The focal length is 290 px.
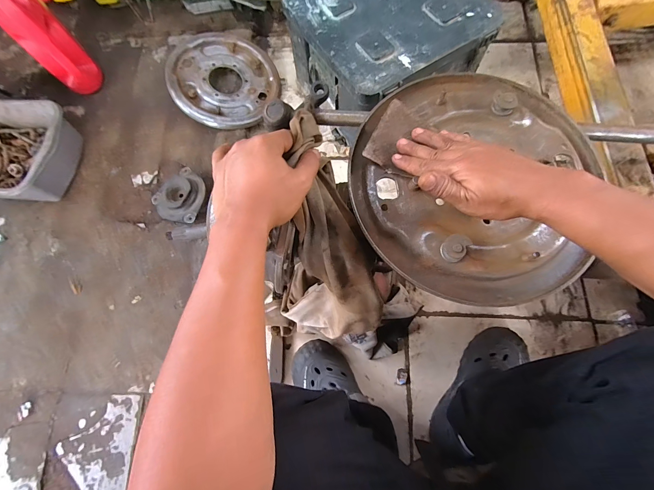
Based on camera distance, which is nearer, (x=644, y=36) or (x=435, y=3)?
(x=435, y=3)

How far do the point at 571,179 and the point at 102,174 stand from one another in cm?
97.2

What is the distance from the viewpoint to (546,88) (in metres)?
0.80

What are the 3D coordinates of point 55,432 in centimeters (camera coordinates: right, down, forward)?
(-56.9, 39.5, 60.6)

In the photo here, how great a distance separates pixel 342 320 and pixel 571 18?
85.8 cm

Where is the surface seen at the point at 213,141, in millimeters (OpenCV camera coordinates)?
(-310, -282, 788)

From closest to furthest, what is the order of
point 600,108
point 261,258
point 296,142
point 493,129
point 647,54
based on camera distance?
point 261,258 < point 296,142 < point 493,129 < point 600,108 < point 647,54

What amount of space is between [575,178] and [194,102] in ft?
2.69

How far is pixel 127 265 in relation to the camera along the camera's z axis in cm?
70.2

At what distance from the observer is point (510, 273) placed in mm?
319

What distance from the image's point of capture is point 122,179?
766 millimetres

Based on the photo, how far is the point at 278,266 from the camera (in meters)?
0.34

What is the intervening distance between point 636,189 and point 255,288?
728 mm

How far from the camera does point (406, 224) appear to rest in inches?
13.33

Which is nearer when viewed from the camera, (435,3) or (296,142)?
(296,142)

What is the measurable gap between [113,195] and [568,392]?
97.8 centimetres

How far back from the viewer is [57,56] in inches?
27.65

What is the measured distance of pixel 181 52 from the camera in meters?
0.77

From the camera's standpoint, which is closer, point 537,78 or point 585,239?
point 585,239

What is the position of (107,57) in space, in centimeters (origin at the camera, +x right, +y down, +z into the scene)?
(-65.0, -55.4, 85.6)

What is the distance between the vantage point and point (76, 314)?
0.68 m

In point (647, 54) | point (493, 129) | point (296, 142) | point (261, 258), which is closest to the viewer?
point (261, 258)

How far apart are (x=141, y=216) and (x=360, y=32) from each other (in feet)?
2.23
